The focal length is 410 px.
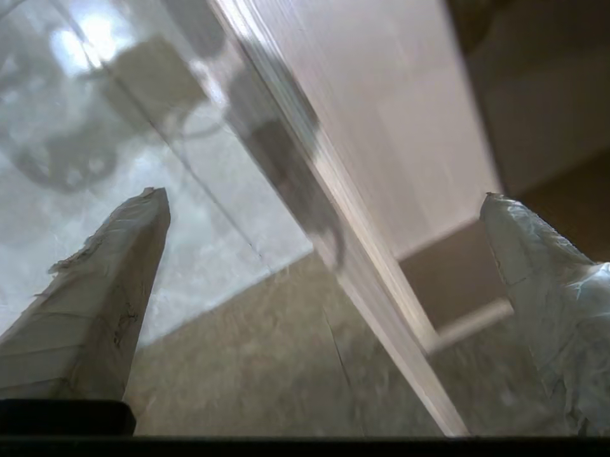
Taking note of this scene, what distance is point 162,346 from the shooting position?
85.1cm

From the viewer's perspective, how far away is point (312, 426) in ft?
1.814

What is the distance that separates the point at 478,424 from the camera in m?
0.449

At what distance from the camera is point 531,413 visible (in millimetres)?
428

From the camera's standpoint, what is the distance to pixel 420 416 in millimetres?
491

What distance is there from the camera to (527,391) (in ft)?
1.457

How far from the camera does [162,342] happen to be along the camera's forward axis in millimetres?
863

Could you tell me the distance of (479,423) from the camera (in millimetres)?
448
